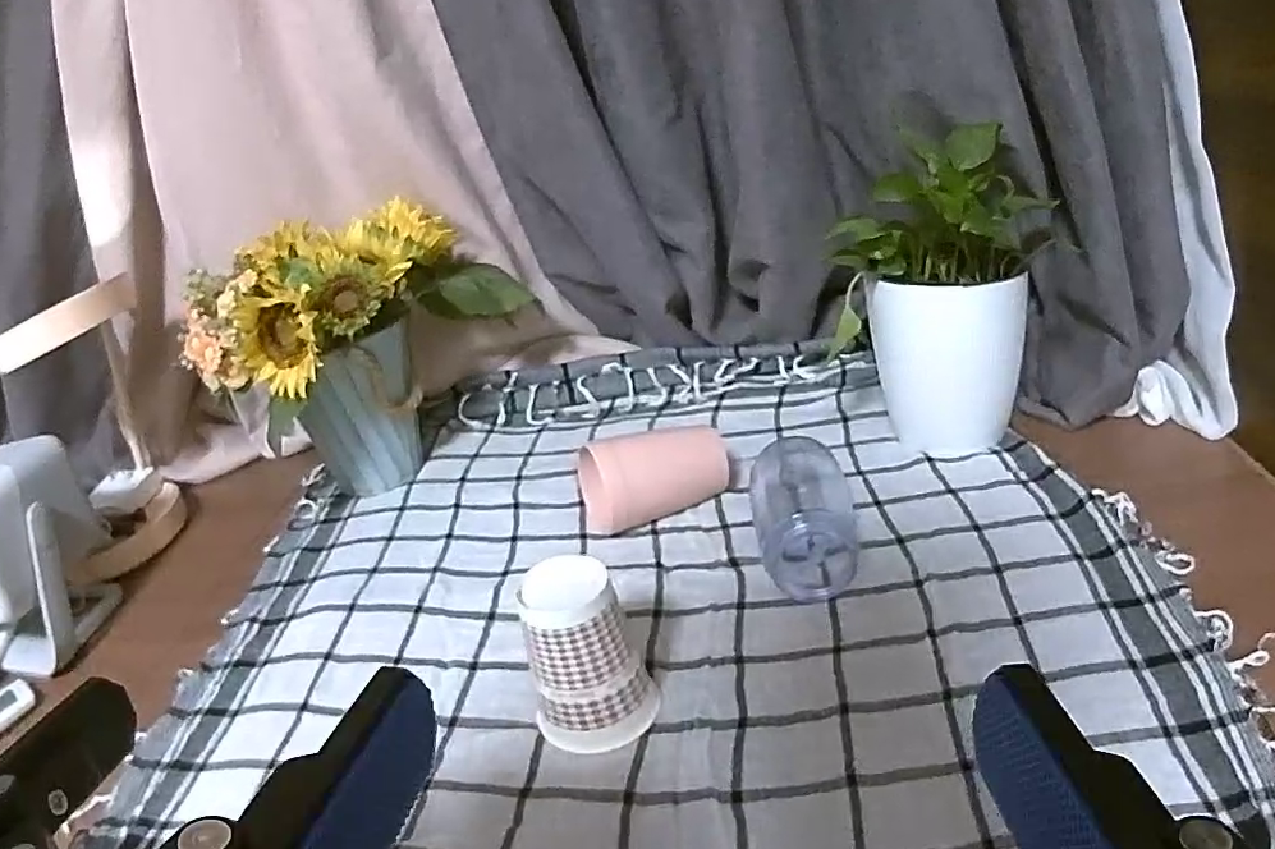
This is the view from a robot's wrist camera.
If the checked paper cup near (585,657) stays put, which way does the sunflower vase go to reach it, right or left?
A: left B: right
B
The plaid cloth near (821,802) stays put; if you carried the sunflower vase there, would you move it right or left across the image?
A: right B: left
A
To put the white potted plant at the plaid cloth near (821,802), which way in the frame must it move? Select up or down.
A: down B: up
A
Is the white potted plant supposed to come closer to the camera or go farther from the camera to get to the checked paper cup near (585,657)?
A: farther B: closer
B
